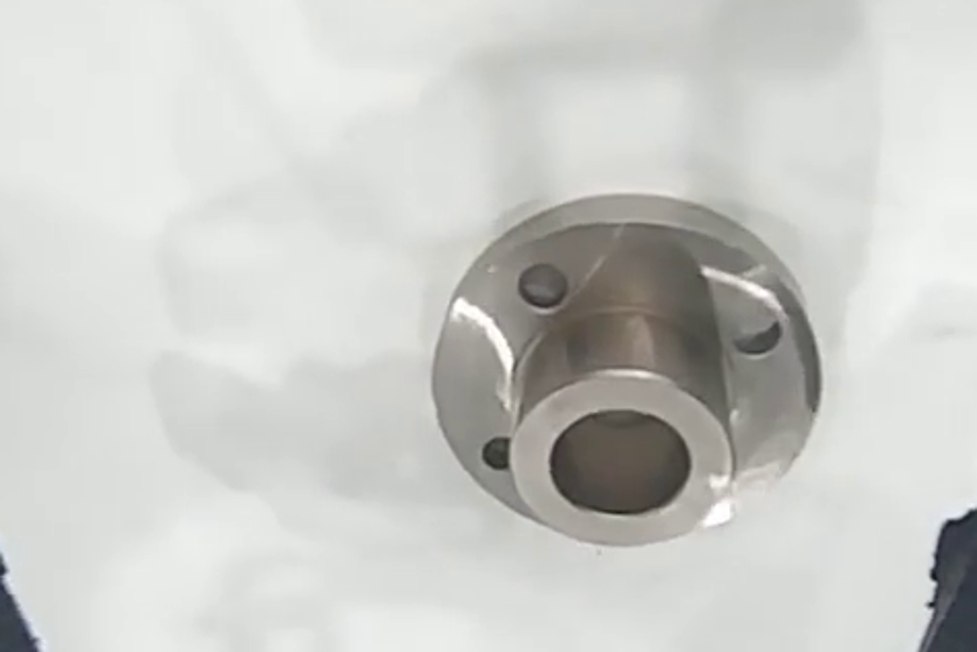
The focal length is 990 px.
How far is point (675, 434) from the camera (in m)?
0.132
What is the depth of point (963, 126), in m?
0.120
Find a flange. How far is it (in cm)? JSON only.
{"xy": [631, 393], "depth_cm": 12.5}
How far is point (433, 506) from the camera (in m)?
0.172
